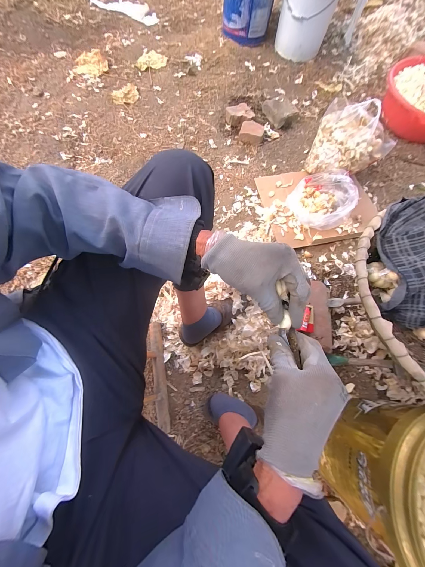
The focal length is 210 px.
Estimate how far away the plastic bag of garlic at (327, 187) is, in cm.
90.0
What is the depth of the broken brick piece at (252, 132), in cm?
107.5
